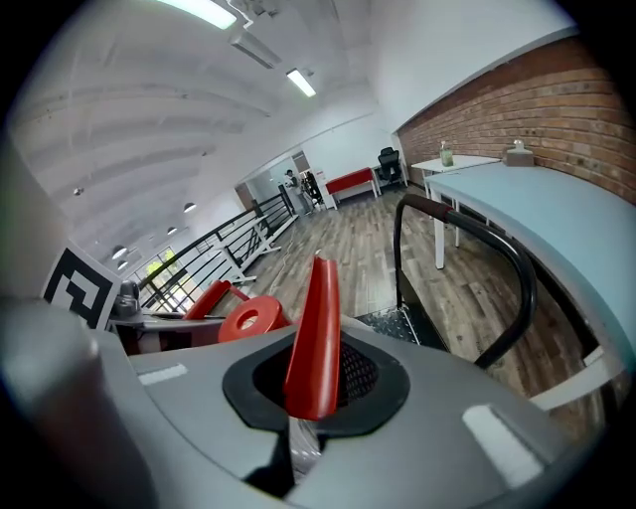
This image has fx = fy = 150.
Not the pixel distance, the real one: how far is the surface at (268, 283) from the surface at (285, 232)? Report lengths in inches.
roughly 89.1 inches

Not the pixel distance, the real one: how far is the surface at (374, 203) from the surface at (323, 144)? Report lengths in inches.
roughly 91.3 inches

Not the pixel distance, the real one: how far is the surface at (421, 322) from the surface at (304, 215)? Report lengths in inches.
roughly 189.3 inches

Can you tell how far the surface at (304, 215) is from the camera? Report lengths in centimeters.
roughly 490.4 centimeters

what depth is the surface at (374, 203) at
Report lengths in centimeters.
roughly 309.5 centimeters

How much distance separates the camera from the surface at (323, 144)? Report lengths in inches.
roughly 144.9 inches

